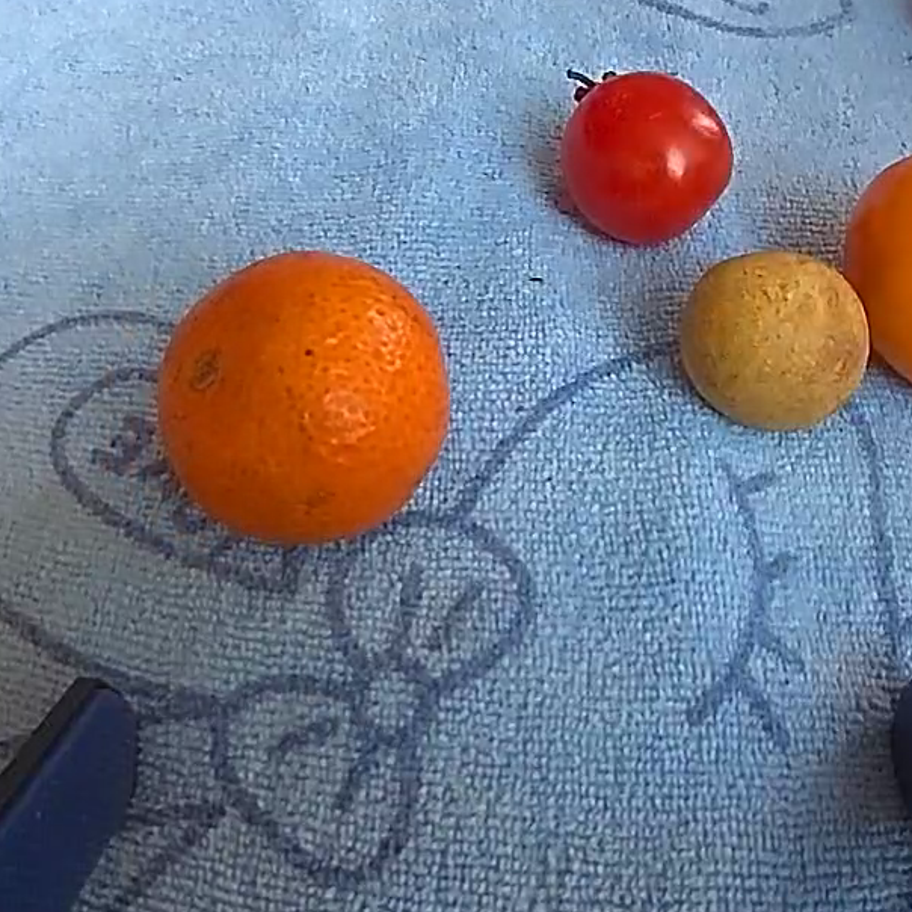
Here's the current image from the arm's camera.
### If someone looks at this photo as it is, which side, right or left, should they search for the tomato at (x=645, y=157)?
right

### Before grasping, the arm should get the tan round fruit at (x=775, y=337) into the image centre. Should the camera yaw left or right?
right

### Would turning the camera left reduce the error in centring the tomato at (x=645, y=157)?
no

